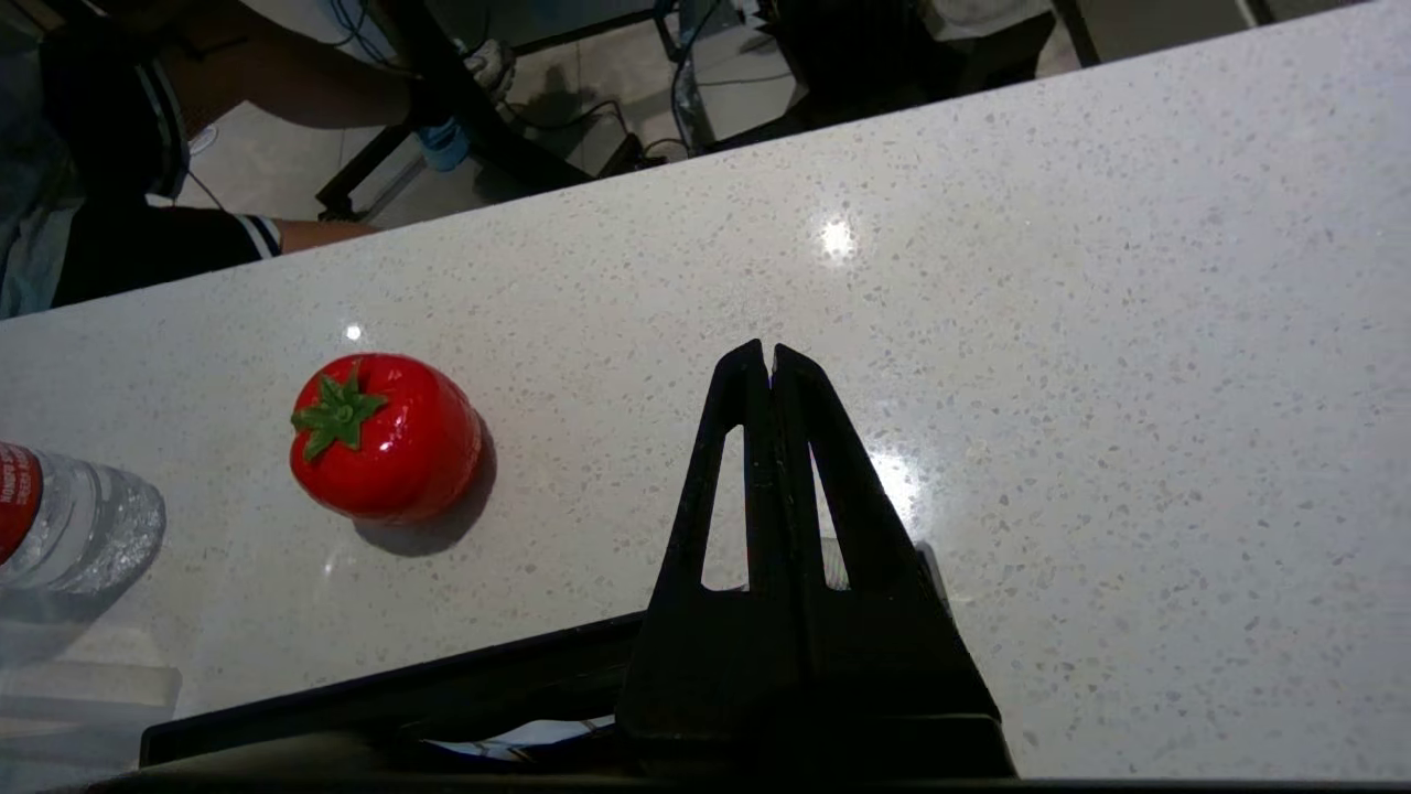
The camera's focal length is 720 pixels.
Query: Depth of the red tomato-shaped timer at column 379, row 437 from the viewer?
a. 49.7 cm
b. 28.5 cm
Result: b
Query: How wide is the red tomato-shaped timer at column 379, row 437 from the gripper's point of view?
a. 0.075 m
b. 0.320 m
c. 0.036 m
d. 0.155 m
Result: a
